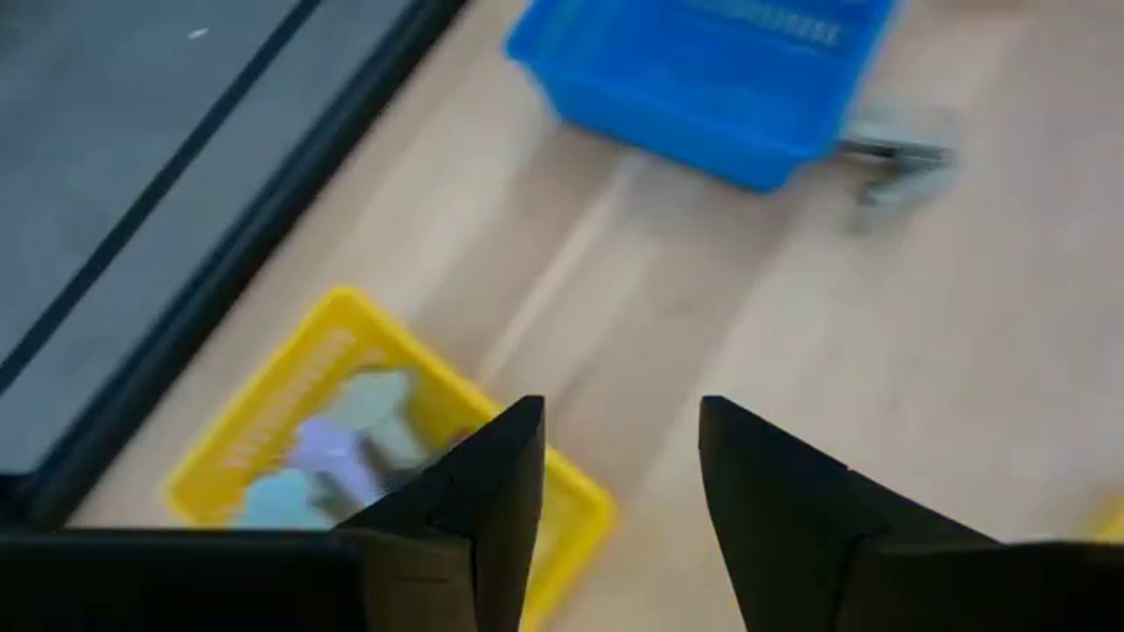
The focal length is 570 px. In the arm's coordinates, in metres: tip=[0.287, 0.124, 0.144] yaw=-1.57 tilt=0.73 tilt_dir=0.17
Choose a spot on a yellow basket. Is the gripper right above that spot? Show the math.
Yellow basket: at (378, 452)
Spot straight below the gripper: (646, 490)
Error right in the picture ≈ -0.110 m
Error up in the picture ≈ 0.014 m
Picture right, in the arm's axes = (cos(yaw), sin(yaw)) = (cos(-1.57), sin(-1.57)) = (0.001, -1.000)
Picture up, in the arm's axes = (-sin(yaw), cos(yaw)) = (1.000, 0.001)
Move = error right × picture right + error up × picture up = -0.110 × (0.001, -1.000) + 0.014 × (1.000, 0.001) = (0.014, 0.110) m
Goal = tip + move = (0.287, 0.124) + (0.014, 0.110) = (0.301, 0.234) m
Length of the move = √(0.014² + 0.110²) = 0.111 m
Lined up (within 0.02 m)? 0.111 ≥ 0.02, so no
